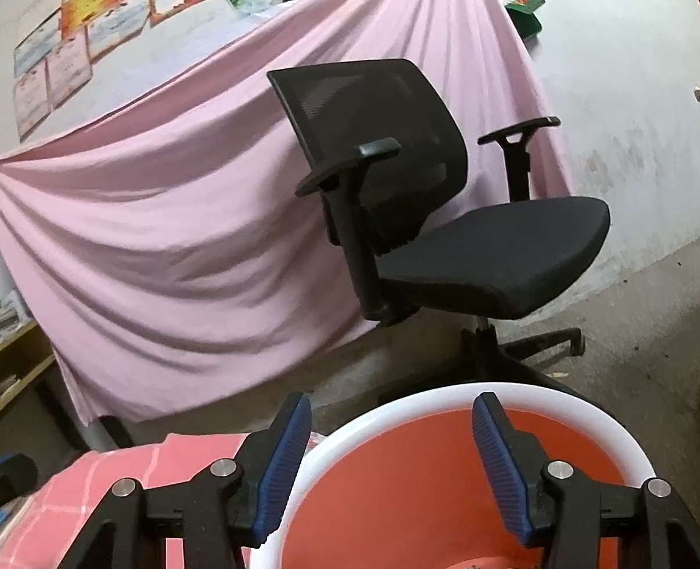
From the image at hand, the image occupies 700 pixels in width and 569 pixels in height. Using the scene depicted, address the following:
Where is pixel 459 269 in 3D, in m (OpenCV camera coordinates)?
(0.159, -0.023, 0.501)

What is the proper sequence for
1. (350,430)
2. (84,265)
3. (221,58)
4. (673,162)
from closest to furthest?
1. (350,430)
2. (221,58)
3. (84,265)
4. (673,162)

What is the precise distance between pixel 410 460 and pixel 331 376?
85.1 cm

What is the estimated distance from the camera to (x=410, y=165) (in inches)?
32.47

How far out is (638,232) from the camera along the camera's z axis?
1.108m

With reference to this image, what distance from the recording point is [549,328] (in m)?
1.073

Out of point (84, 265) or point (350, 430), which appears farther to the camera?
point (84, 265)

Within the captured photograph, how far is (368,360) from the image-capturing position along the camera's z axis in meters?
1.131

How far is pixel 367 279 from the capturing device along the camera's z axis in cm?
58.6

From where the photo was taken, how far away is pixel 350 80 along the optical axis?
2.488ft

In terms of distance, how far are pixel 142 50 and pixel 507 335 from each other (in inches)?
60.03

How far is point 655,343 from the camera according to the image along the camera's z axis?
0.787m

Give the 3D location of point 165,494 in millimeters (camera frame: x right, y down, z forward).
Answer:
(-47, 50, 67)

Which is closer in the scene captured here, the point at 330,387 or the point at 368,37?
the point at 368,37

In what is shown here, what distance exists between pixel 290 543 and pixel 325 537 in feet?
0.146

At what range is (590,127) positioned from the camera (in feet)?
3.237

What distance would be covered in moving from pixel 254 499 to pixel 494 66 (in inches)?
46.19

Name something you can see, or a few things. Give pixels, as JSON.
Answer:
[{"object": "wrapper-littered bin", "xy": [506, 401]}]
